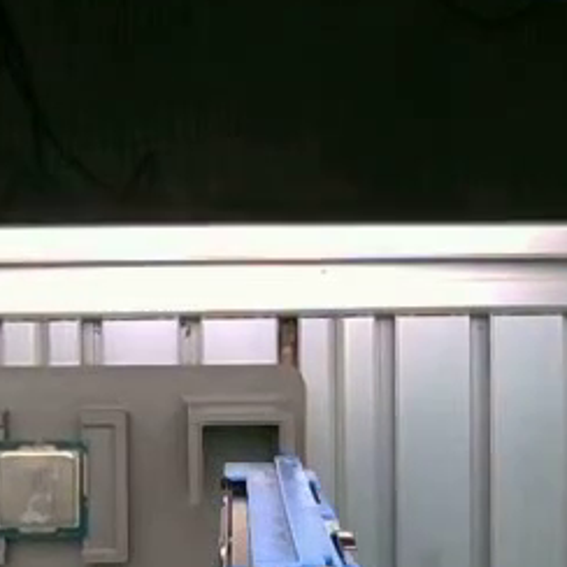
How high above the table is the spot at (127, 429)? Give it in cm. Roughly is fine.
2 cm
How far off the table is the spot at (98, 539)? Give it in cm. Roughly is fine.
2 cm
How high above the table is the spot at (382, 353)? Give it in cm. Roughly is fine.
0 cm
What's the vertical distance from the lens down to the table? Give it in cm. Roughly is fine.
37 cm
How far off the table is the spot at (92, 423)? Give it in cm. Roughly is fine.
2 cm
